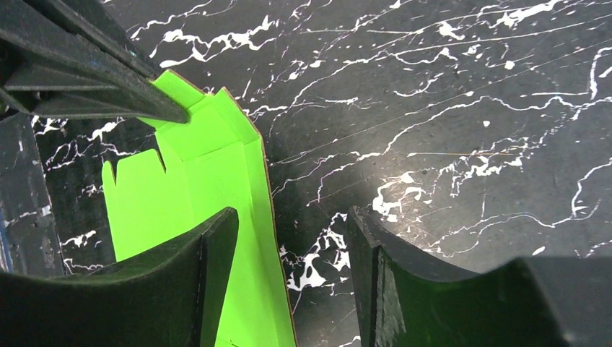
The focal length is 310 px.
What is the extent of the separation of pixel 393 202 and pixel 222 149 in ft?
0.475

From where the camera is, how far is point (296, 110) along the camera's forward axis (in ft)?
0.895

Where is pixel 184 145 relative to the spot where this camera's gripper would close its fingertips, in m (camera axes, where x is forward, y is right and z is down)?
(0.048, -0.069, -0.037)

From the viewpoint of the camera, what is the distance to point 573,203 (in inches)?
8.92

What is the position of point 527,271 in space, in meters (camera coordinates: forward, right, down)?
(0.033, 0.024, 0.010)

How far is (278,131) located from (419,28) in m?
0.145

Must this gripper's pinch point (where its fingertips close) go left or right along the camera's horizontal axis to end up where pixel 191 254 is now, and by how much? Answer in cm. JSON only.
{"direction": "left", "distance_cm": 2.5}

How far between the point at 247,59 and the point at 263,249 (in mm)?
192

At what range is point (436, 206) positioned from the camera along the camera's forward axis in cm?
24.6

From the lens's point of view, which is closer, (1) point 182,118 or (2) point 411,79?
(1) point 182,118

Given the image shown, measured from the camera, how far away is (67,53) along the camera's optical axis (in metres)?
0.130

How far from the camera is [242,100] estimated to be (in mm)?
284

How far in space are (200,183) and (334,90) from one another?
13.7 cm

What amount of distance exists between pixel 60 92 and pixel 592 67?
351mm

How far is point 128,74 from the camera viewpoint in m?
0.148

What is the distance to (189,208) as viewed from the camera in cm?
22.3

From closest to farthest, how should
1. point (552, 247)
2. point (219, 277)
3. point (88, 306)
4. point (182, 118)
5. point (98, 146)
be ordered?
point (88, 306) < point (219, 277) < point (182, 118) < point (552, 247) < point (98, 146)

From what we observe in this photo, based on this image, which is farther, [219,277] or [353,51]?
[353,51]

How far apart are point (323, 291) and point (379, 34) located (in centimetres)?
22.0

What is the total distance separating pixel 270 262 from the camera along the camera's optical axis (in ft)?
0.531

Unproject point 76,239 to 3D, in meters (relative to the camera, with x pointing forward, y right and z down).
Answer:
(0.311, -0.231, 0.063)

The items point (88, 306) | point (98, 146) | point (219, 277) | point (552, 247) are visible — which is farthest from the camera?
point (98, 146)

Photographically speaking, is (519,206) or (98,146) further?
(98,146)

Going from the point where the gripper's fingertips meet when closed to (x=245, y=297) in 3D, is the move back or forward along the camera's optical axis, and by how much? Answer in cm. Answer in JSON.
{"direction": "forward", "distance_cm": 3.9}

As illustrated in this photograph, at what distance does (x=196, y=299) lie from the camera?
8.9 cm

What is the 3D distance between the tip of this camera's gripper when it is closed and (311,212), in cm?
11.7

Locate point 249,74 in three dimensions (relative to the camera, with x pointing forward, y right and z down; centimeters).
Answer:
(28.4, -5.2, -9.3)
